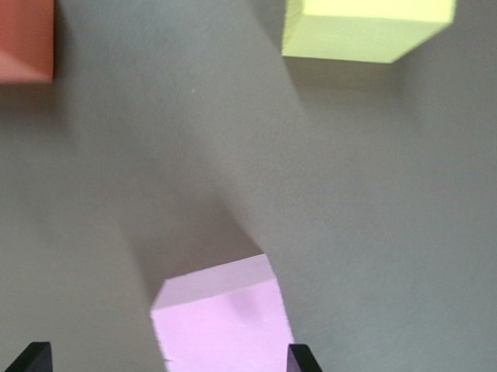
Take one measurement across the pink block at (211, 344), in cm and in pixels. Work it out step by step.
Physical span ≈ 5.8 cm
Endpoints: (164, 357), (288, 324)
Span in pixels = sqrt((288 - 164)^2 + (357 - 324)^2) = 128 px
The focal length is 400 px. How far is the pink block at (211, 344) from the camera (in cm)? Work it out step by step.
Depth = focal length * physical span / span in pixels = 400 * 5.8 / 128 = 18.1 cm
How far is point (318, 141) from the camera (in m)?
0.231
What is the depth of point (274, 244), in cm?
23.8
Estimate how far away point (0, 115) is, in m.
0.242
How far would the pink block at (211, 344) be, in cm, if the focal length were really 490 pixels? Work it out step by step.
Depth = focal length * physical span / span in pixels = 490 * 5.8 / 128 = 22.2 cm
